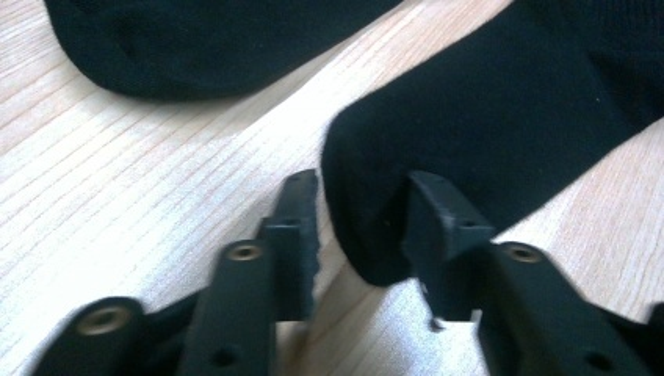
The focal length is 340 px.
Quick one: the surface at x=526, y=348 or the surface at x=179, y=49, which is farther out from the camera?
surface at x=179, y=49
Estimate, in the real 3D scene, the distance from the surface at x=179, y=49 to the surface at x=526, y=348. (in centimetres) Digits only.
14
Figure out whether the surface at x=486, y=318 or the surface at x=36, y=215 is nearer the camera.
surface at x=486, y=318
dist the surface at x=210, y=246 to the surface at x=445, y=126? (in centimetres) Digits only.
9
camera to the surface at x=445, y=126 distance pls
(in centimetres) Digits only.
12
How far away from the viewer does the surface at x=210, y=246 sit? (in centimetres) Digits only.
10
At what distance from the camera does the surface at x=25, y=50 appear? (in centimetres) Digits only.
12
